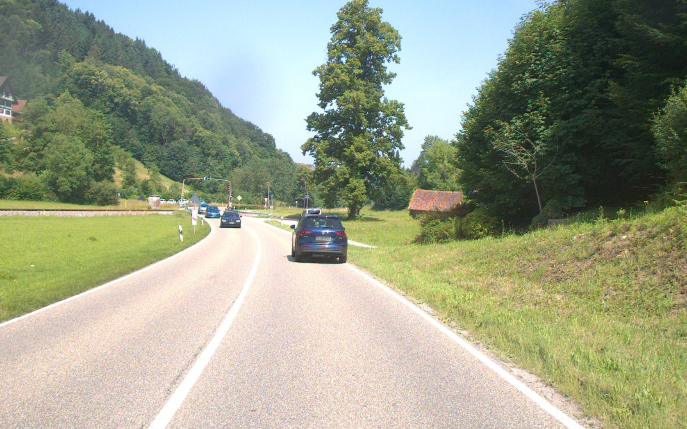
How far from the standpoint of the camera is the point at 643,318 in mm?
8427

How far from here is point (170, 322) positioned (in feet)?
31.6

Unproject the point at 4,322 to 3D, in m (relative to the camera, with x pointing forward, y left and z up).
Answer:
(9.65, 4.92, -1.49)

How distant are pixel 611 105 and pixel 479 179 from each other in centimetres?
633

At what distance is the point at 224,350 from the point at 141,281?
28.0 feet

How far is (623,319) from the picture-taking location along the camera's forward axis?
27.2ft

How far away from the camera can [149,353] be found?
745cm

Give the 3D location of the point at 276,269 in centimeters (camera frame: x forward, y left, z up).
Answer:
(1941, 196, -154)

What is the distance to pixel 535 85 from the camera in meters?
26.8

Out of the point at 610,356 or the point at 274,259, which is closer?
the point at 610,356

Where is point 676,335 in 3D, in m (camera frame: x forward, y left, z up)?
(7.46, -3.78, -1.31)

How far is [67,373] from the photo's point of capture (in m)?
6.50

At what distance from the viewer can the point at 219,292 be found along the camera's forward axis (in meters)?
13.5

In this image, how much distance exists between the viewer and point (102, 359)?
23.3 feet

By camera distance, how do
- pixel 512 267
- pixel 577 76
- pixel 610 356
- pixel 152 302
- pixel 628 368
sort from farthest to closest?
pixel 577 76
pixel 512 267
pixel 152 302
pixel 610 356
pixel 628 368

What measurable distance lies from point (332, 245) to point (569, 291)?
1192 cm

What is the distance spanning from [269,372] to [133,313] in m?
4.64

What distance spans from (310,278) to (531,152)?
43.5ft

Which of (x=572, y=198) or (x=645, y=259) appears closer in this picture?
(x=645, y=259)

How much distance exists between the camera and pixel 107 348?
7715mm

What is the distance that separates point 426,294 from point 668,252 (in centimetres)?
454

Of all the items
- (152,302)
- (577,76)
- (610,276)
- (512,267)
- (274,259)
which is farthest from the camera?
(577,76)

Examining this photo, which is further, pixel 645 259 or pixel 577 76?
pixel 577 76
